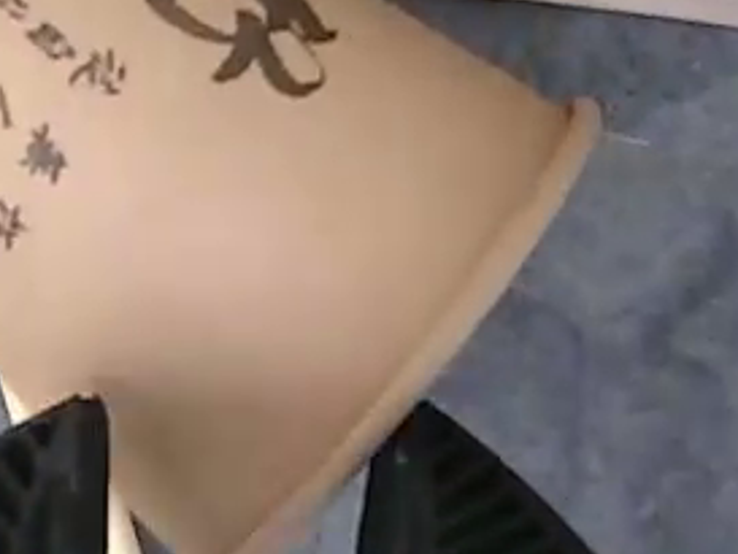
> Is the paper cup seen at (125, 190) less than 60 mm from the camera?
nope
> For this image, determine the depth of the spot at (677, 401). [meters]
around 0.198 m
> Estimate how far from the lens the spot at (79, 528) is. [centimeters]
around 11.7 cm
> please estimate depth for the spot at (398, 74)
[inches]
around 5.0 in
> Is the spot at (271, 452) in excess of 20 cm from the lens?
nope
